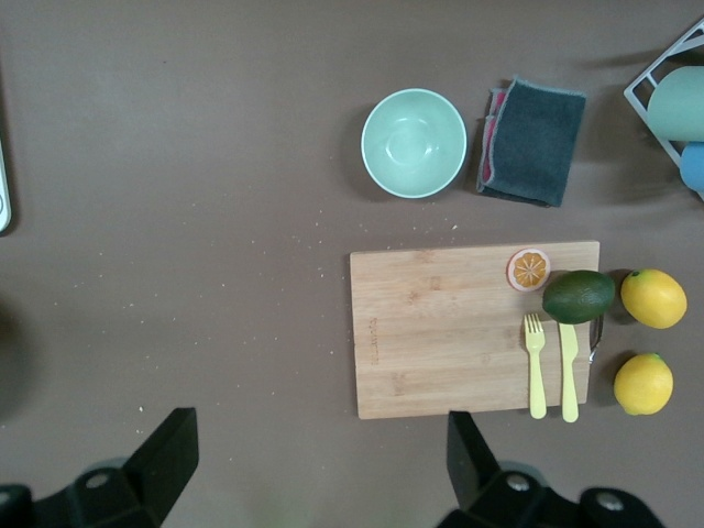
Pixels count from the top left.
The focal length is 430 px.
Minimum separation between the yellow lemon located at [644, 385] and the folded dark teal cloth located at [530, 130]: 24.2 centimetres
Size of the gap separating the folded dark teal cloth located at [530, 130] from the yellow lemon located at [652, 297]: 13.7 centimetres
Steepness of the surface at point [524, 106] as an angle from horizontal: 5 deg
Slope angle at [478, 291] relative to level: 0 deg
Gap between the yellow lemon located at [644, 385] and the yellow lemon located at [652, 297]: 4.2 centimetres
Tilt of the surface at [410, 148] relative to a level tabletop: 5 deg
